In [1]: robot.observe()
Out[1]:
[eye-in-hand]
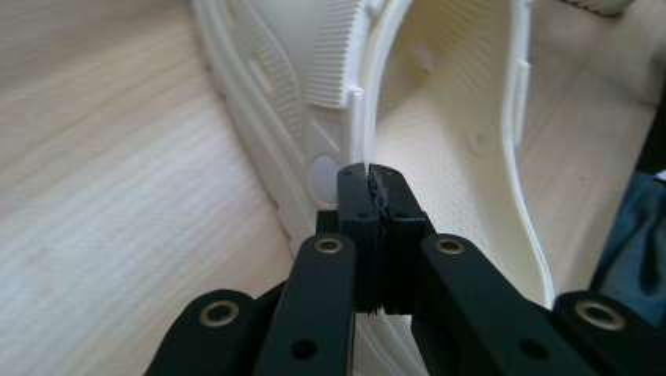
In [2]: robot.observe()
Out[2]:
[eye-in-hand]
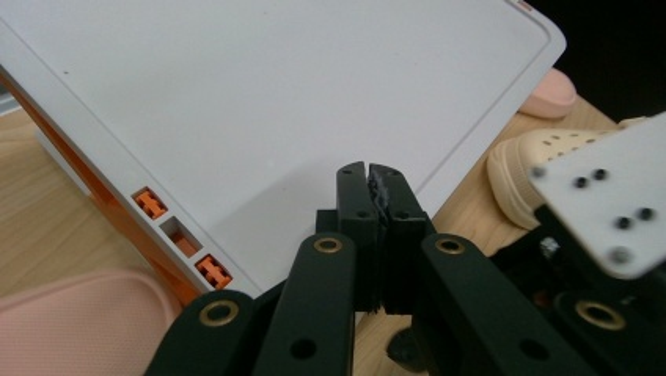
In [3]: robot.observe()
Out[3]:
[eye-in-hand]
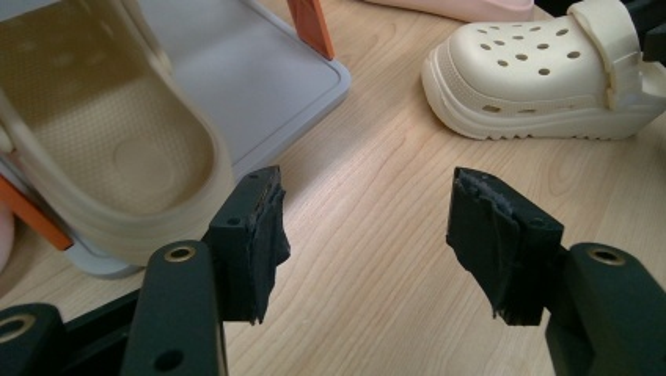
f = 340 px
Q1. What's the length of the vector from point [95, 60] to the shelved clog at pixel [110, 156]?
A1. 3 in

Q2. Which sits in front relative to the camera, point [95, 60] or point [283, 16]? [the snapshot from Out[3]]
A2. point [95, 60]

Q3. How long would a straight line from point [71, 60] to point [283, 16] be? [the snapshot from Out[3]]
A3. 7 in

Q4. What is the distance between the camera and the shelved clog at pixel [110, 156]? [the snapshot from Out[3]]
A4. 7 in

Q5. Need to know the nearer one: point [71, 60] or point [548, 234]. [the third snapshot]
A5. point [548, 234]

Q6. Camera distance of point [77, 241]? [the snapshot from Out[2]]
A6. 9 in

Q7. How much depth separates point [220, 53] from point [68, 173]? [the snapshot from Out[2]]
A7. 5 in

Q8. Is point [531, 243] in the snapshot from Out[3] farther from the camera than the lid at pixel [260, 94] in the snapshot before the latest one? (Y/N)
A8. N

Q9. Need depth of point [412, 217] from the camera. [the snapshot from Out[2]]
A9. 3 in

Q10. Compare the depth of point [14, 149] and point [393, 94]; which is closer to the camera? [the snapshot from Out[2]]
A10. point [393, 94]

